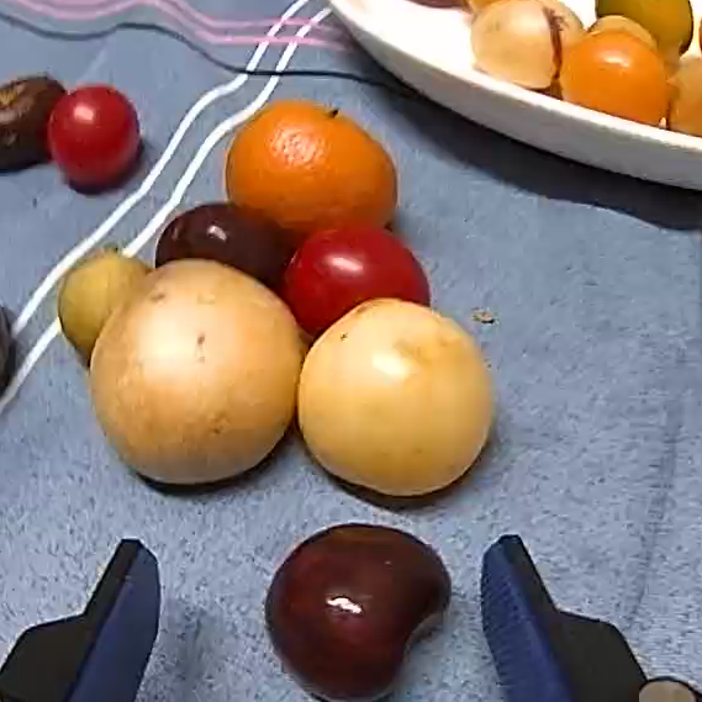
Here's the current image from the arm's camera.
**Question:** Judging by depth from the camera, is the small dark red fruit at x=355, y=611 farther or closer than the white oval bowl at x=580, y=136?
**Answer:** closer

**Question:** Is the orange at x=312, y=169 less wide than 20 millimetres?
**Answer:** no

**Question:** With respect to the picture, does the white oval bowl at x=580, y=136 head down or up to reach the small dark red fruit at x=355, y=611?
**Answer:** down

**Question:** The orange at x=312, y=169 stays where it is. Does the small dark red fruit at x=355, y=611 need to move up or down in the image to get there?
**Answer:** up

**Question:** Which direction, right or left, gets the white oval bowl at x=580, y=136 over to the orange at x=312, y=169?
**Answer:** left

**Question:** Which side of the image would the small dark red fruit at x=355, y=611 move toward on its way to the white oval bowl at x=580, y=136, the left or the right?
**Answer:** right

